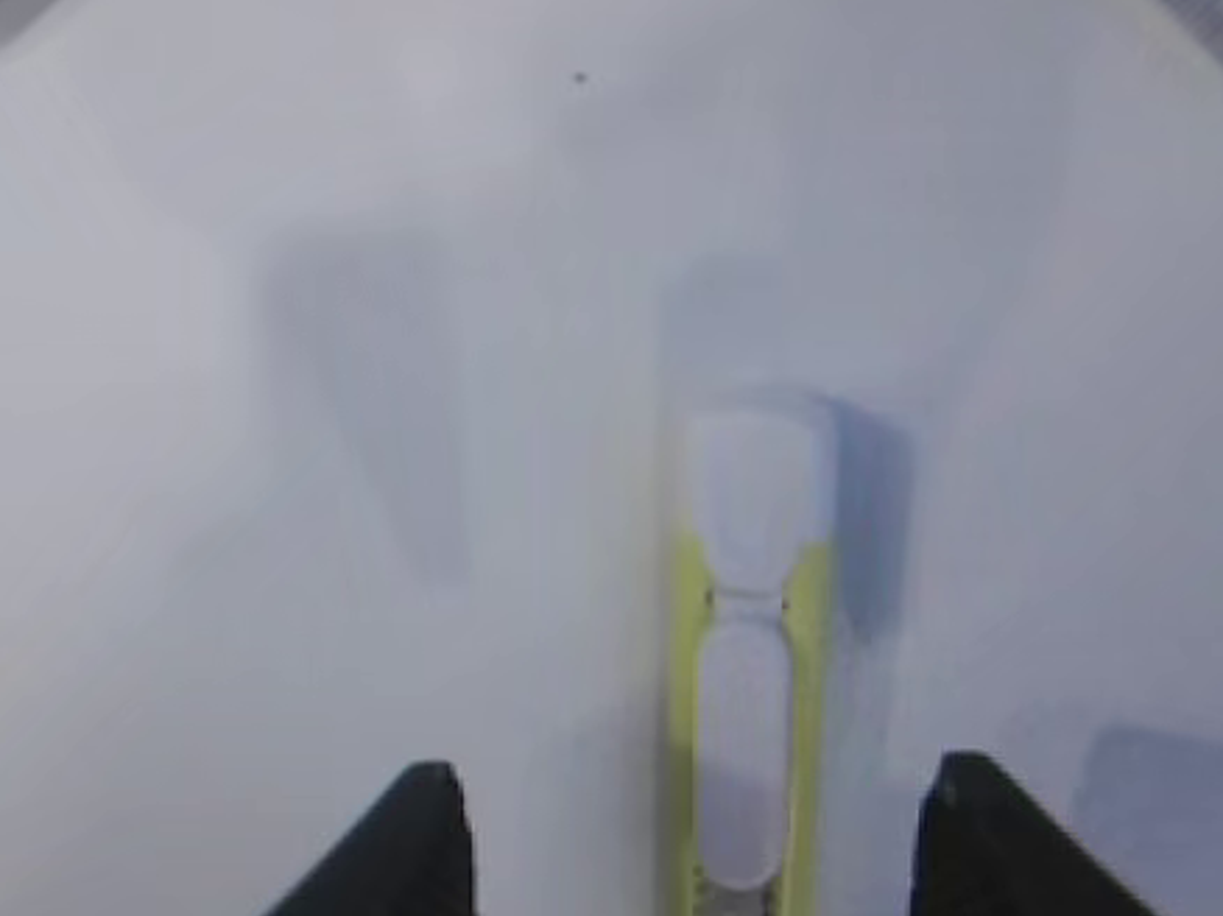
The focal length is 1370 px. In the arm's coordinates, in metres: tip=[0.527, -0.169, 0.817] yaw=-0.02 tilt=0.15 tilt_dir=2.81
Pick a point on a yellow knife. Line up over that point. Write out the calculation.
Yellow knife: at (741, 819)
Going straight down, the gripper lands at: (697, 739)
Error right in the picture ≈ 0.004 m
Error up in the picture ≈ -0.008 m
Picture right, in the arm's axes = (cos(yaw), sin(yaw)) = (cos(-0.02), sin(-0.02)) = (1.000, -0.020)
Picture up, in the arm's axes = (-sin(yaw), cos(yaw)) = (0.020, 1.000)
Move = error right * picture right + error up * picture up = 0.004 * (1.000, -0.020) + (-0.008) * (0.020, 1.000) = (0.004, -0.008) m
Goal = tip + move = (0.527, -0.169) + (0.004, -0.008) = (0.531, -0.177) m
Length of the move = sqrt(0.004^2 + (-0.008)^2) = 0.009 m
Already lined up (within 0.02 m)? 0.009 < 0.02, so yes
